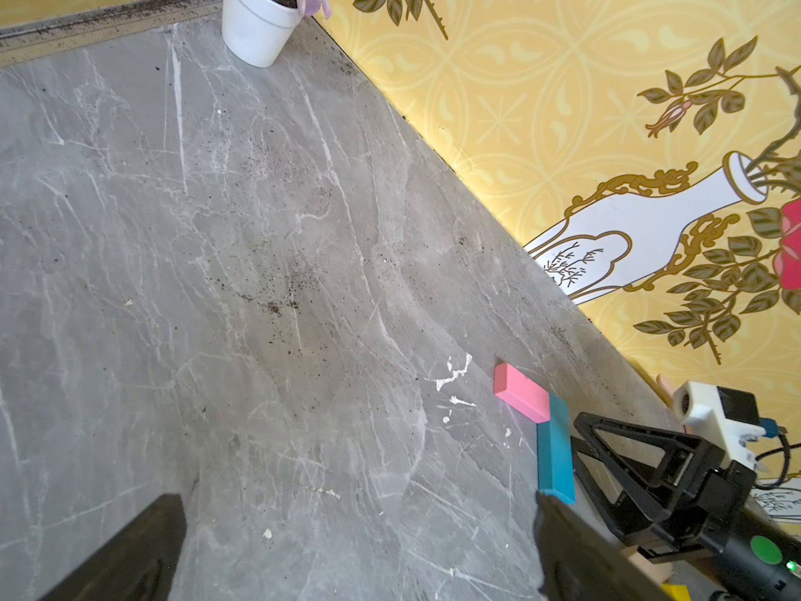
* **fingertip distance (the blue block @ (554, 432)):** 12.1 inches
* **jaw tip to the pink block @ (515, 390) distance:** 10.8 inches
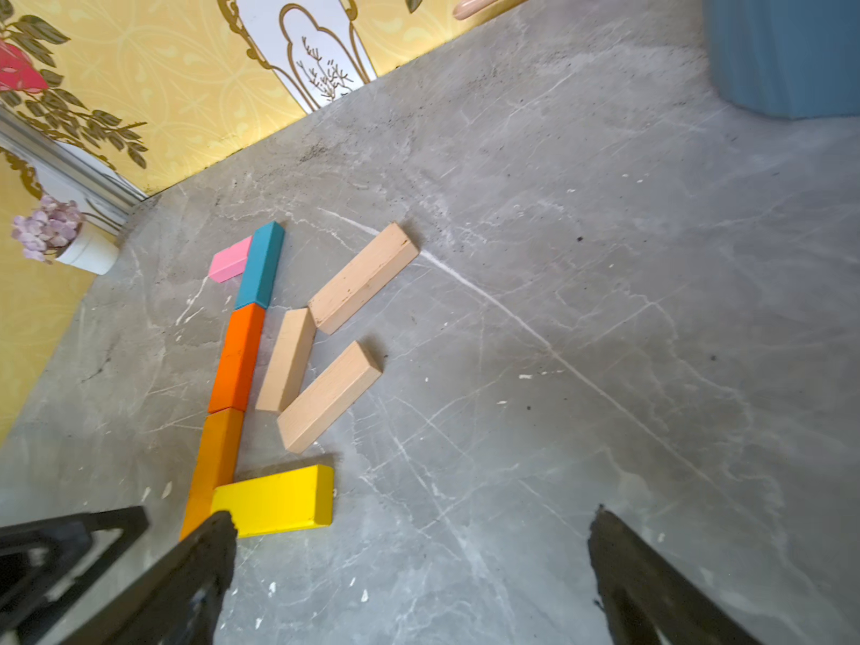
* **fingertip distance (the blue block @ (265, 249)):** 12.4 inches
* **jaw tip to the orange block @ (233, 384) distance:** 9.4 inches
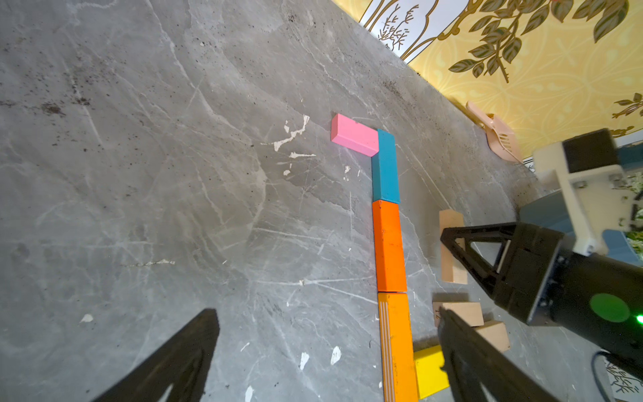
* **fingertip distance (the orange block @ (389, 252)):** 6.2 inches
* **jaw tip to the yellow block @ (429, 357) distance:** 7.6 inches
